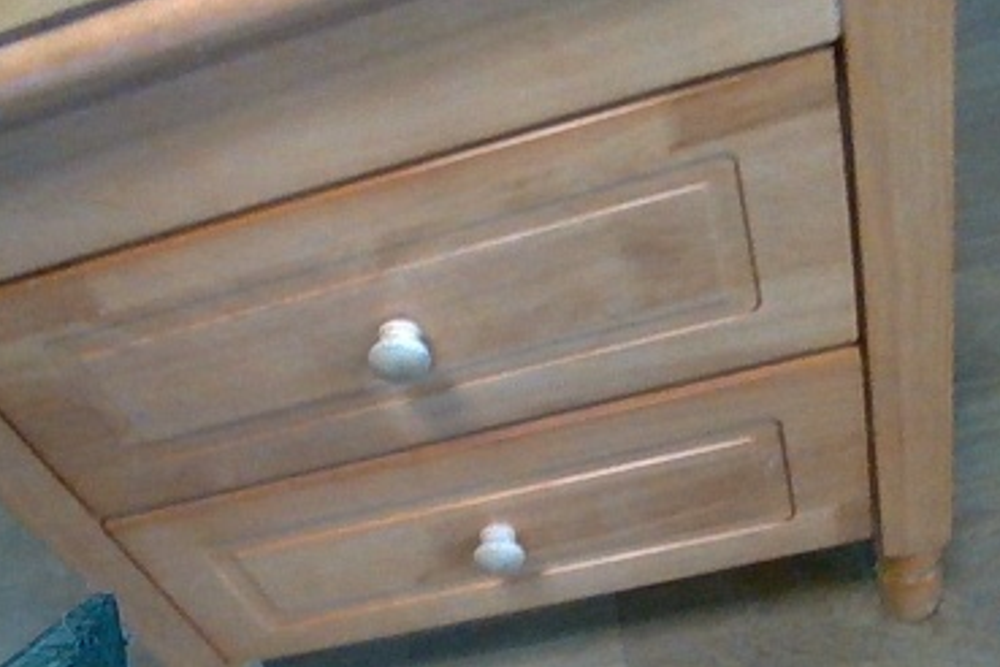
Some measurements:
<question>The drawer at x=657, y=242 and the round knob at x=397, y=359: distance in inches? Just the number.</question>
<answer>4.5</answer>
<question>Along whichever side is longest, how long is the drawer at x=657, y=242 in inches? Just the number.</question>
<answer>14.5</answer>
